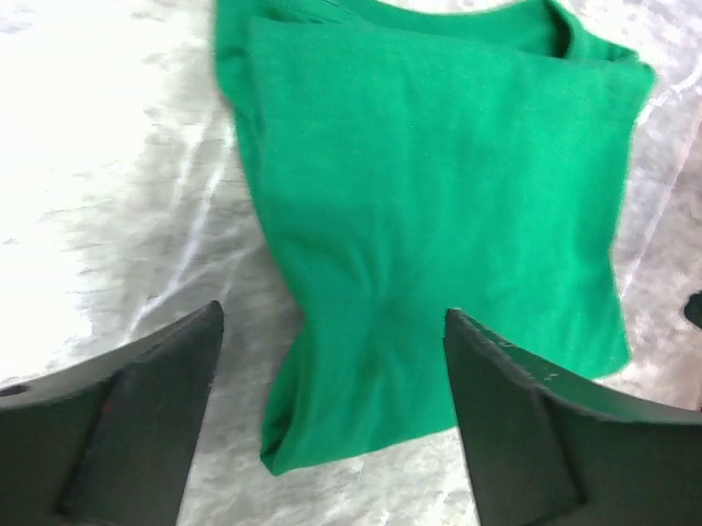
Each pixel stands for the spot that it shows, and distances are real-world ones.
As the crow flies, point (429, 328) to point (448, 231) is 4.6 cm.
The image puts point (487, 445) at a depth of 10.3 cm.
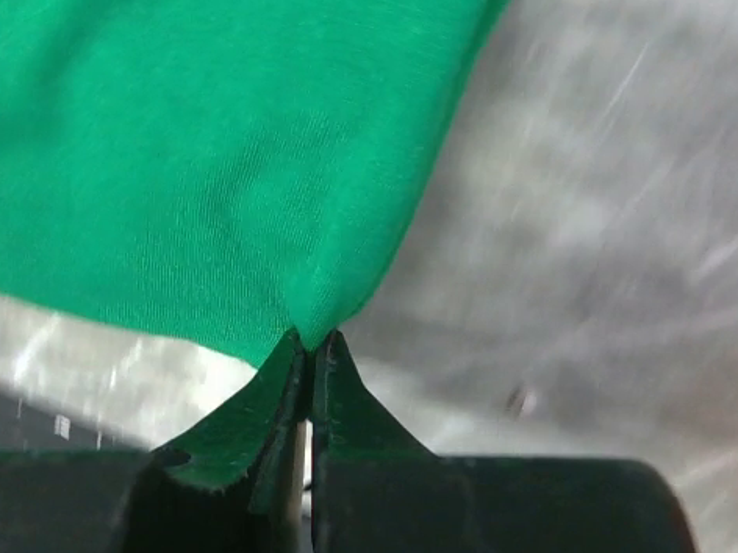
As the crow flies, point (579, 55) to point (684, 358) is 7.6 cm.
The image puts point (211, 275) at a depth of 14.0 cm.
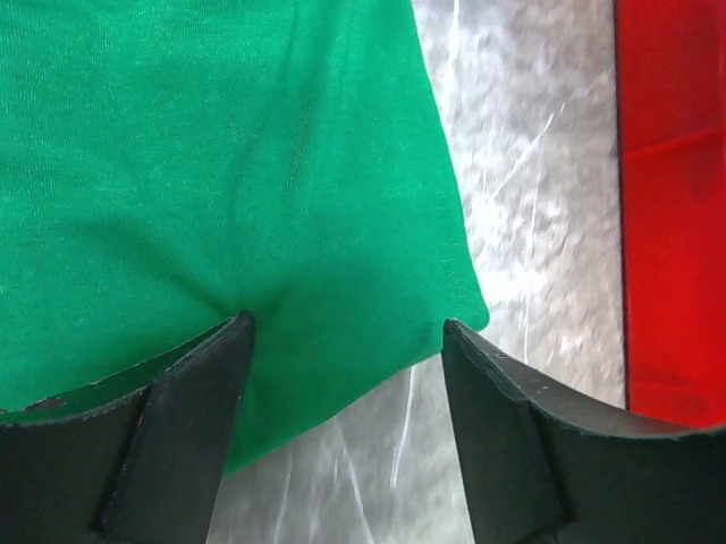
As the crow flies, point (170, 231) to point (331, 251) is 5.8 cm.
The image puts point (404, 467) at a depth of 18.9 cm.
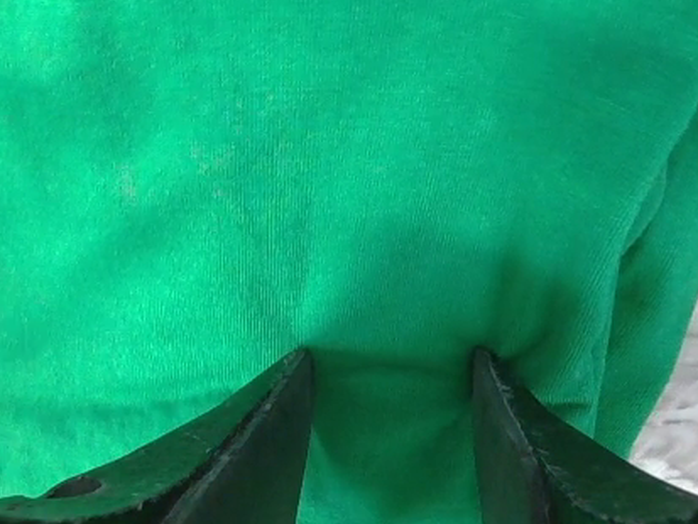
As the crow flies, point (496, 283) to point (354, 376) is 3.7 cm.
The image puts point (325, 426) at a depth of 14.8 cm.
